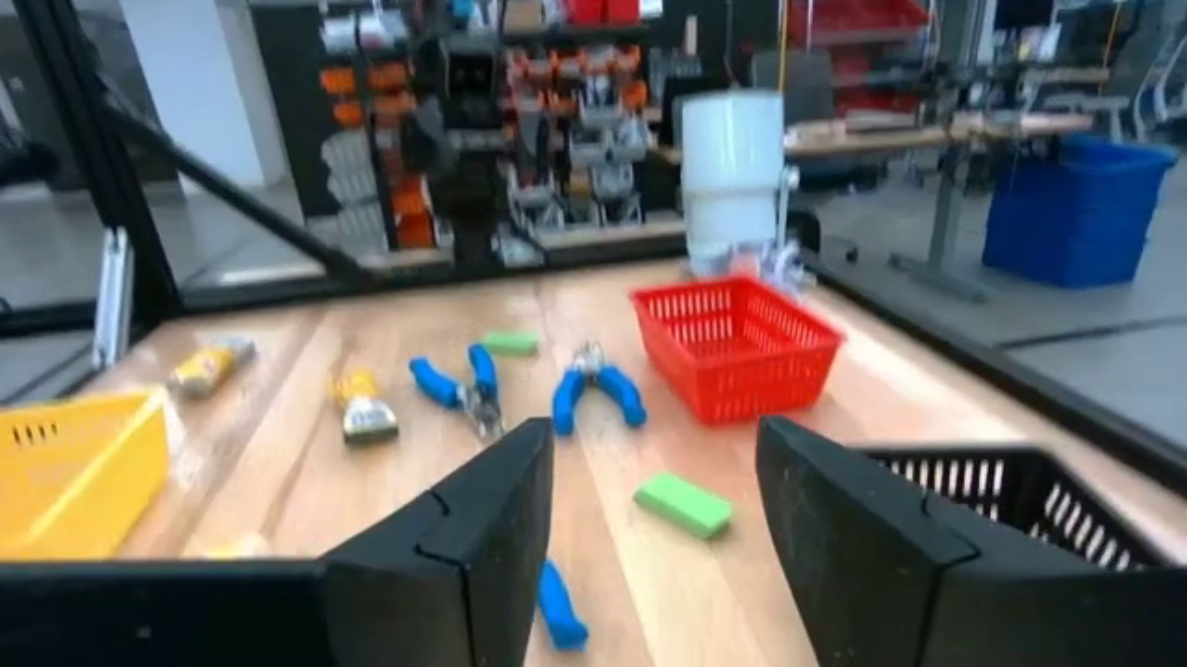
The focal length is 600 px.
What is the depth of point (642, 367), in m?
0.505
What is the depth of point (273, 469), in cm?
40.2
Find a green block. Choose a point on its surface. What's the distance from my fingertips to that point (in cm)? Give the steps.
Where the fingertips would meet: pixel (657, 438), depth ≈ 10.9 cm
Green block: pixel (685, 504), depth ≈ 33.4 cm
Forward = object depth − fingertip depth = 33.4 − 10.9 = 22.5 cm
Right of the fingertips ≈ 3.7 cm
Down from the fingertips ≈ 7.5 cm
Straight-line distance = √(forward² + right² + down²) = √(22.5² + 3.7² + 7.5²) = 24.0 cm
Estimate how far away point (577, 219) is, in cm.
231.8
